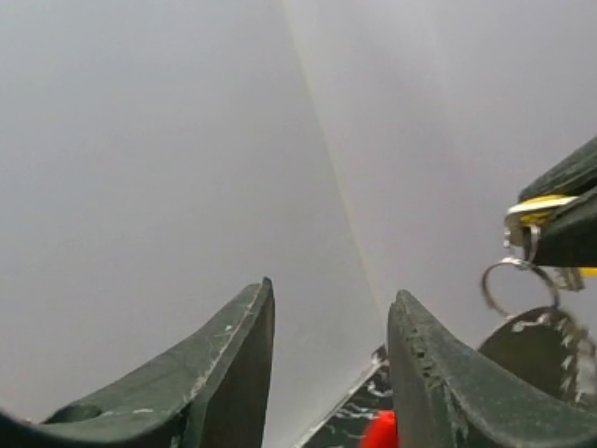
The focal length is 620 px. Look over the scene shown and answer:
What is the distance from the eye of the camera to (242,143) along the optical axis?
853mm

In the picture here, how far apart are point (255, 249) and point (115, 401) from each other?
78.9 centimetres

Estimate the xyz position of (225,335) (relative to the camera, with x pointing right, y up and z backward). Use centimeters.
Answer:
(-1.3, -2.0, -10.9)

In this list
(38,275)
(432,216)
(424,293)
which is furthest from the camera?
(424,293)

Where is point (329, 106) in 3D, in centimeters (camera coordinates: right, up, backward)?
(4.6, 17.3, -91.0)

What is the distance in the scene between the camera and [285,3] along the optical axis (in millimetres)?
883

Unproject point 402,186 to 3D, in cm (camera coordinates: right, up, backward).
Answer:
(15.1, 5.4, -87.8)

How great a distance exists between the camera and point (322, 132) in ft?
3.10

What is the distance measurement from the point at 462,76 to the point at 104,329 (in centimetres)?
51.8

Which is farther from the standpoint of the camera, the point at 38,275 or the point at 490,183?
the point at 490,183

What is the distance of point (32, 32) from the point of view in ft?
2.20

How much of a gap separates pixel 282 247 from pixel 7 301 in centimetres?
37.7

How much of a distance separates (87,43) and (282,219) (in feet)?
1.15

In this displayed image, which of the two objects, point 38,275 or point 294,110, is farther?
point 294,110

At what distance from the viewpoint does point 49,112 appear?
68.4 cm

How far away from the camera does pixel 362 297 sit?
1017 mm

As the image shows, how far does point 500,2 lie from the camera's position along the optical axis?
0.67 metres

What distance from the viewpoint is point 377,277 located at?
1002mm

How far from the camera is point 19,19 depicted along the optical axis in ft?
2.17

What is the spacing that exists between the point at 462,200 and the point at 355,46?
9.94 inches

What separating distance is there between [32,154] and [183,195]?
0.19 meters

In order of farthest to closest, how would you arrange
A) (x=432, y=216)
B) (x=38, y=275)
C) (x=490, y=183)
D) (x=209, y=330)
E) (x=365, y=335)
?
(x=365, y=335)
(x=432, y=216)
(x=490, y=183)
(x=38, y=275)
(x=209, y=330)

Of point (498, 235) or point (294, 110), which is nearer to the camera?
point (498, 235)
